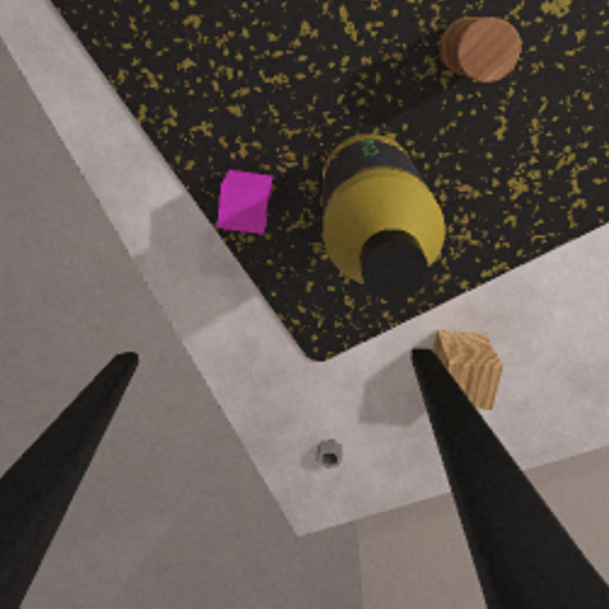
The bottle at (x=379, y=217) is at a depth of 23.2 cm.
Seen from the camera, the cube at (x=243, y=202) lies at a depth of 31.1 cm.
Seen from the camera, the nut at (x=328, y=454) lies at a depth of 47.5 cm.
Comparing the cylinder at (x=481, y=47) and point (x=251, y=129), the more distant object is point (x=251, y=129).
